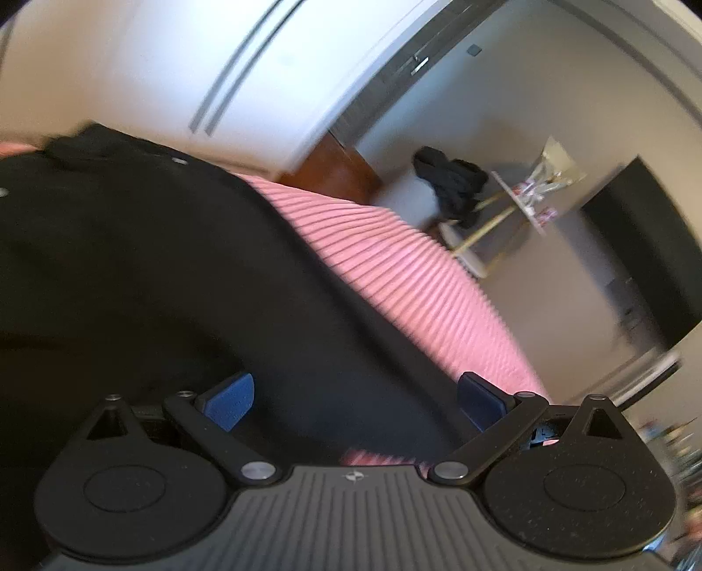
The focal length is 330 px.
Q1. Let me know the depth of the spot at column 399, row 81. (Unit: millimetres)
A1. approx. 2100 mm

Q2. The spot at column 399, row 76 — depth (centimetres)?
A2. approx. 208.2 cm

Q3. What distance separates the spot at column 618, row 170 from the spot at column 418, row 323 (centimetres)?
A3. approx. 199.7 cm

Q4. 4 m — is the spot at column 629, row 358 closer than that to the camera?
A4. yes

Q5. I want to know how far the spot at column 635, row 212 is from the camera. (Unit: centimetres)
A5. approx. 140.5 cm

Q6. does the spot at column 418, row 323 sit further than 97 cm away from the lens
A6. no

